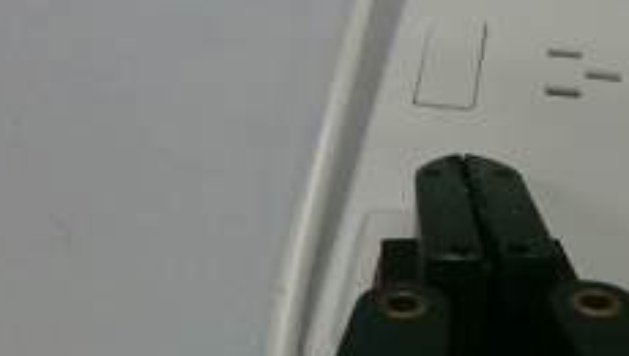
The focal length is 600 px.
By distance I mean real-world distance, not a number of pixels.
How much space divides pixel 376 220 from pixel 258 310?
0.04m

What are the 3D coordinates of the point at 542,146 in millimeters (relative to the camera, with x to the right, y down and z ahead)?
(48, -7, 119)

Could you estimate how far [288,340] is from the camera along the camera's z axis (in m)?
0.12

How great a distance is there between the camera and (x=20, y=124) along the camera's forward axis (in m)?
0.18

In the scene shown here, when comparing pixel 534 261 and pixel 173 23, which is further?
pixel 173 23

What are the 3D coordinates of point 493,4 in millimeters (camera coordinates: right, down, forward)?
(46, -45, 147)

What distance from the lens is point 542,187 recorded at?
4.48 inches

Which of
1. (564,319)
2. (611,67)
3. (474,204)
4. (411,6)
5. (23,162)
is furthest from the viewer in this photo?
(23,162)

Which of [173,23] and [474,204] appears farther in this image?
[173,23]

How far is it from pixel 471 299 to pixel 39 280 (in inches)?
4.56

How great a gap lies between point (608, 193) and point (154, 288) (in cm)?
10.3

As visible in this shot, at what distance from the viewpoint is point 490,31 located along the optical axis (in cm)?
14.2

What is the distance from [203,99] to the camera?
0.587 feet

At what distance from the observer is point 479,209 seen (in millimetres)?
83

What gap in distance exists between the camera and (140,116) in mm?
179

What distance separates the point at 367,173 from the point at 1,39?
14.8cm

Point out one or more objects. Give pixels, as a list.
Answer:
- white cable (329, 135)

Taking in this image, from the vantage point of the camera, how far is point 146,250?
15.2 cm
